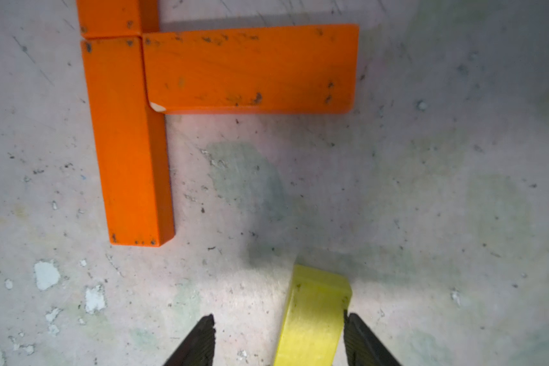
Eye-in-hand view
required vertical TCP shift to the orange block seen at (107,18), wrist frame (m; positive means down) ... -0.112
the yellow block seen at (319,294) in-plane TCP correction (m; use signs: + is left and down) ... -0.021, -0.003
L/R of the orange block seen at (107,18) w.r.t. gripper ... left
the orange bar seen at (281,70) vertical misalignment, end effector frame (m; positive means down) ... -0.093
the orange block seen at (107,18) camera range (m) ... 0.095
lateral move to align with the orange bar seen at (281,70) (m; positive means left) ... -0.002
